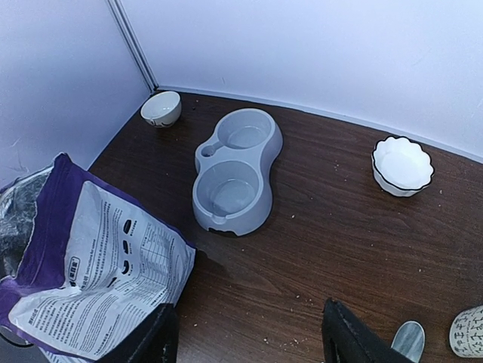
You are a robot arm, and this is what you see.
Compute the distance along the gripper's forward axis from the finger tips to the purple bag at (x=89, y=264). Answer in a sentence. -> Projected onto the approach axis, the distance from the fingertips to the purple bag at (x=89, y=264) comes to 10.3 cm.
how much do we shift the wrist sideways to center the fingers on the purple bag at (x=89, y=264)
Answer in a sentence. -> Lining my fingers up with the purple bag at (x=89, y=264) takes a sideways move of 16.1 cm left.
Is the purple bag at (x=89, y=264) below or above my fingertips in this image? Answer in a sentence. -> In the image, the purple bag at (x=89, y=264) is above the fingertips.
